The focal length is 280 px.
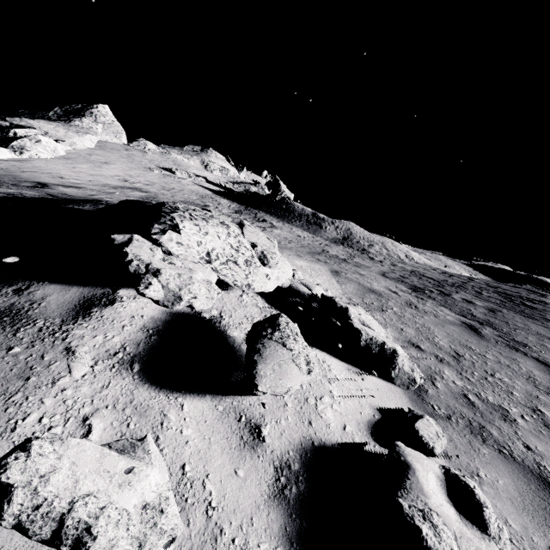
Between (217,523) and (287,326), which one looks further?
(287,326)

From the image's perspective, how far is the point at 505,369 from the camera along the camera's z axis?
5051 mm

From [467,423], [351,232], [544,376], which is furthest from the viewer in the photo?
[351,232]

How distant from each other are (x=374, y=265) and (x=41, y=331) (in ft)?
52.7

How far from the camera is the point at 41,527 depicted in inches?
37.0

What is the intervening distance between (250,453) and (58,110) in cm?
5956

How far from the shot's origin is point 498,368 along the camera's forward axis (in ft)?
16.5

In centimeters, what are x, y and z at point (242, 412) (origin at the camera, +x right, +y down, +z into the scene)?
(-27, 114, 229)

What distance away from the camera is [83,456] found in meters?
1.12

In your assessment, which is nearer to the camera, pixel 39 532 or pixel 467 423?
pixel 39 532

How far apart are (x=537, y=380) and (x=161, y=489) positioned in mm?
6408

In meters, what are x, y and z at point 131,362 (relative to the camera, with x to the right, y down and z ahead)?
(-1.22, 0.74, 2.33)

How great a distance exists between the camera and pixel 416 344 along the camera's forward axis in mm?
5250

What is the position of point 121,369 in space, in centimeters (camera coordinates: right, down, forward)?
(-125, 77, 224)

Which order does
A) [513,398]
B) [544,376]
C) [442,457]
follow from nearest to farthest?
[442,457] < [513,398] < [544,376]

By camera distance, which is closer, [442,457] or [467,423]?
[442,457]

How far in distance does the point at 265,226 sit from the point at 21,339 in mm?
23424

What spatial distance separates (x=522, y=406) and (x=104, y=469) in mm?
5257

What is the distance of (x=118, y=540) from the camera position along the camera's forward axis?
3.37ft

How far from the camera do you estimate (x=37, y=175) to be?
57.6 ft

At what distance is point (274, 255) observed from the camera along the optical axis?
4074 millimetres

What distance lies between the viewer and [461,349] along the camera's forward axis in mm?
5484

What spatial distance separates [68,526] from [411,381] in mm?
3875
